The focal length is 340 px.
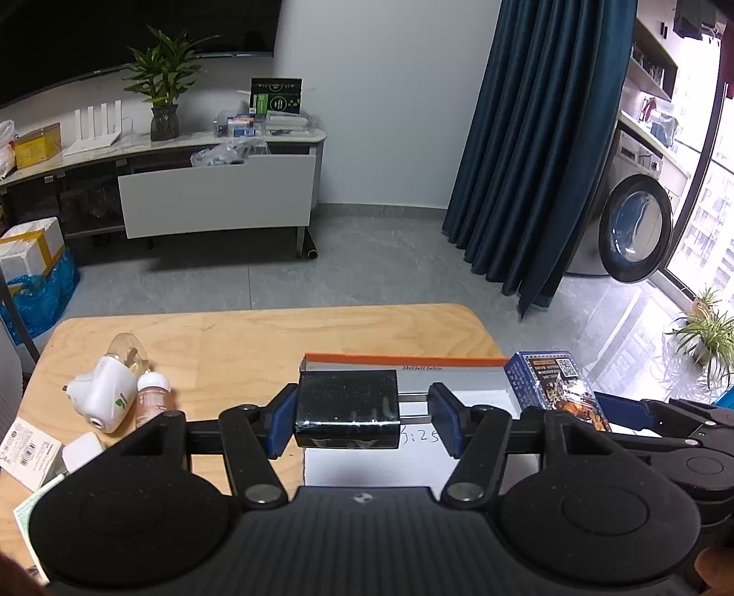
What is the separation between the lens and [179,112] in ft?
3.43

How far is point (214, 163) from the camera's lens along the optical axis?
84.6 cm

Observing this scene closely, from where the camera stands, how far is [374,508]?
0.06 m

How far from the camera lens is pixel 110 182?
861 millimetres

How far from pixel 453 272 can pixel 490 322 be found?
1.014ft

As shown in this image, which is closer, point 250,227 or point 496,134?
point 250,227

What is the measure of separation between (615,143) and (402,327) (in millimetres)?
1510

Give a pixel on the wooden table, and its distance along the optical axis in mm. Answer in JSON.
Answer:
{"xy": [257, 339], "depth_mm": 366}

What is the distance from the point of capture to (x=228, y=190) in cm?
89.4

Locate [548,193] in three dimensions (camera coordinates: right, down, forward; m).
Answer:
(0.633, -0.417, 1.013)

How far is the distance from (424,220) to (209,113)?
117.3 centimetres

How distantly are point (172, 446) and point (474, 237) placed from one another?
1428 millimetres

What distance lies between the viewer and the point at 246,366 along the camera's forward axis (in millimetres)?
333

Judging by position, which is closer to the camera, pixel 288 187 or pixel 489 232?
pixel 288 187

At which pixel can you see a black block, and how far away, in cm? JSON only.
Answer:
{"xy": [347, 409], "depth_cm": 13.3}

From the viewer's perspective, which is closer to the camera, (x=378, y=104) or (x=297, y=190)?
(x=297, y=190)

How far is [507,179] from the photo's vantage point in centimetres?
113.0

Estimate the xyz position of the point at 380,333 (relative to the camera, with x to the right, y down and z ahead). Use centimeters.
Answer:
(1.7, 2.3, 40.8)

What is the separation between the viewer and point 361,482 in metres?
0.25

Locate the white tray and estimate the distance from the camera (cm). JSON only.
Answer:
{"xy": [413, 383], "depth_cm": 32.5}
